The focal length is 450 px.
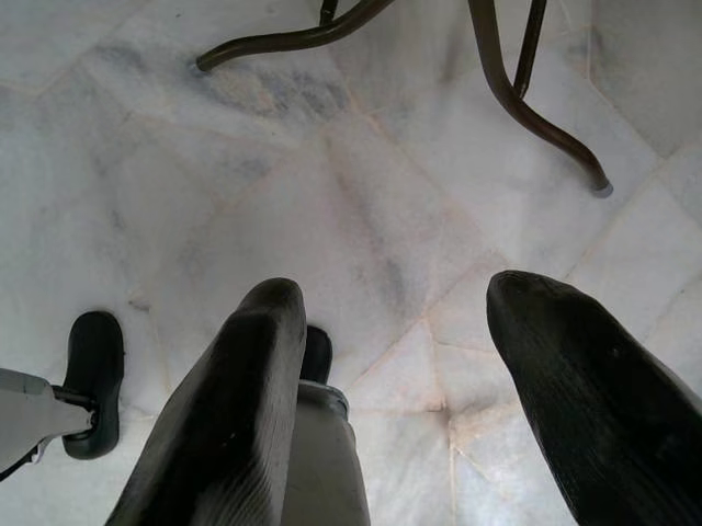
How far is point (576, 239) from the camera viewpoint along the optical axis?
0.663 metres

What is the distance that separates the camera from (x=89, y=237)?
62.8 cm

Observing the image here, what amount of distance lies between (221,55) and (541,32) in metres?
0.487

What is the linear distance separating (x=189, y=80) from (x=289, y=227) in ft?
0.871

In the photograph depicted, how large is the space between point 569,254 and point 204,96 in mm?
592

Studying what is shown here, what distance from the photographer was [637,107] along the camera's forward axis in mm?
685

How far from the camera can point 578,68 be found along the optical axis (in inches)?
26.90

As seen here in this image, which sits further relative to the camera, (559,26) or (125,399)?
(559,26)

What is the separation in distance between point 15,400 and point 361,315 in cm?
40.0

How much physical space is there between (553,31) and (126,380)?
82.1 cm

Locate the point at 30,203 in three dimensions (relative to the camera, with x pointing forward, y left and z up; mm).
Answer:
(629, 460, 79)

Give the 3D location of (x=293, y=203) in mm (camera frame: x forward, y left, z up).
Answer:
(644, 85, 80)

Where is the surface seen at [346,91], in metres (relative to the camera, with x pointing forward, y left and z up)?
(0.659, 0.008, 0.250)

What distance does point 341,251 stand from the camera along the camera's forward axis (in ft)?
2.107

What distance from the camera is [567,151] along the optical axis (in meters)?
0.562

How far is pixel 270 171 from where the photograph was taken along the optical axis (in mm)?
646

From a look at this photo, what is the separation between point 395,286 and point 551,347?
1.877ft

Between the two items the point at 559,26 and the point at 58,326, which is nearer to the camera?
the point at 58,326

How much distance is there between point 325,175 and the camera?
649 mm

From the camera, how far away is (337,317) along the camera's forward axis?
0.635 m
